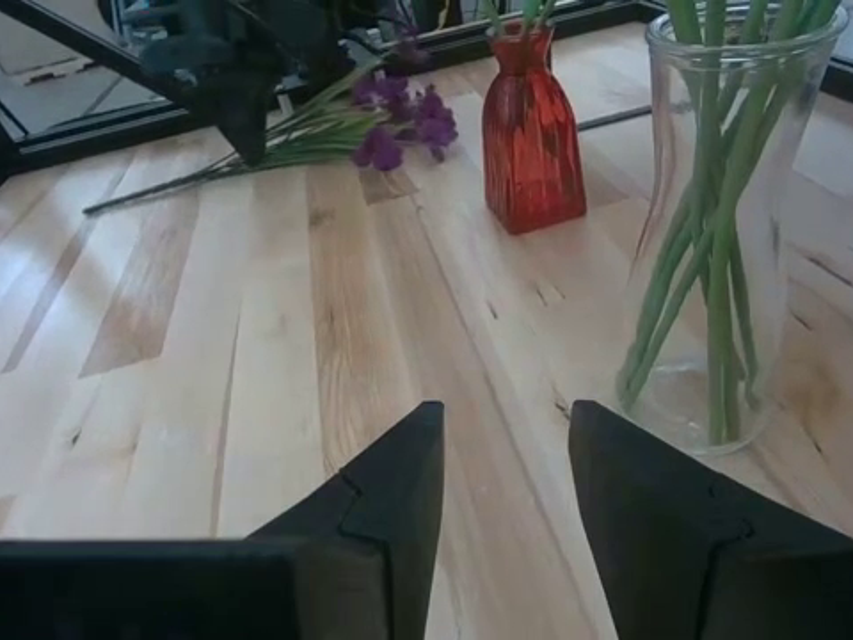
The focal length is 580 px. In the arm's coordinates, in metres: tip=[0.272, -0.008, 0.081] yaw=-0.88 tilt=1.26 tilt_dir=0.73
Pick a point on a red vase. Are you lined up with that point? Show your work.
Red vase: pixel (532, 162)
Where the gripper would land if it went straight down: below the picture
Gap right in the picture ~ 0.028 m
Gap up in the picture ~ 0.248 m
Picture right, in the arm's axes = (cos(yaw), sin(yaw)) = (cos(-0.88), sin(-0.88)) = (0.637, -0.771)
Picture up, in the arm's axes = (-sin(yaw), cos(yaw)) = (0.771, 0.637)
Move = gap right * picture right + gap up * picture up = 0.028 * (0.637, -0.771) + 0.248 * (0.771, 0.637) = (0.209, 0.136) m
New position = tip + move = (0.272, -0.008) + (0.209, 0.136) = (0.481, 0.128) m
Distance to move = sqrt(0.209**2 + 0.136**2) = 0.249 m
Lined up (within 0.02 m)? 0.249 >= 0.02, so no
